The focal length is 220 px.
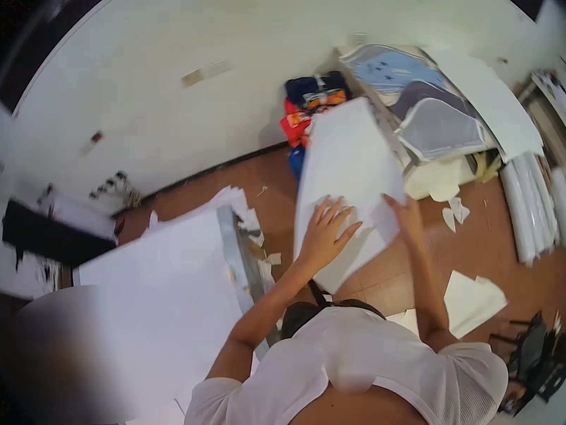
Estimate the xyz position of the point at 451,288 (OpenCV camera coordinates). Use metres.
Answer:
(1.157, 0.527, 1.096)

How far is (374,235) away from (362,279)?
0.939m

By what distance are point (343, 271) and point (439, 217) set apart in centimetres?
132.2

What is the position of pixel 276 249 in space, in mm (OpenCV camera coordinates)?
(-46, 241, 1416)

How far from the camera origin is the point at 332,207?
42.6 cm

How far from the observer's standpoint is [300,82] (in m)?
1.019

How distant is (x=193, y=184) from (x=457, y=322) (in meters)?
2.381

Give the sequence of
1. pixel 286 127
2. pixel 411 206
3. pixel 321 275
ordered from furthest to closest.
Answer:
pixel 286 127, pixel 321 275, pixel 411 206

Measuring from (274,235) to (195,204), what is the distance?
79.0cm

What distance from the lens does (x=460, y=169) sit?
1.010 meters

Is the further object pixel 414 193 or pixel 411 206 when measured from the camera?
pixel 414 193

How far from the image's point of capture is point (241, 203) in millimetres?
1510

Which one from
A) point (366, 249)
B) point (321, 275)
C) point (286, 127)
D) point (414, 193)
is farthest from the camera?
point (286, 127)

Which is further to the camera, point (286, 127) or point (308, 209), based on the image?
point (286, 127)

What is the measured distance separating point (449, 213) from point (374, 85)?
3.841ft

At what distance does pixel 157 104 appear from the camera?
3.681 ft

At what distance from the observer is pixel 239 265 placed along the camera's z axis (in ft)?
2.346

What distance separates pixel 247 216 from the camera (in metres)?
1.517

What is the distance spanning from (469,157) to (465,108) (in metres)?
0.550

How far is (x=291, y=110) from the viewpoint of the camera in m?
1.118

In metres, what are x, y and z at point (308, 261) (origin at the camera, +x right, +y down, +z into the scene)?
(0.044, 0.087, 0.378)

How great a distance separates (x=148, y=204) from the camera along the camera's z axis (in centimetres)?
175.4
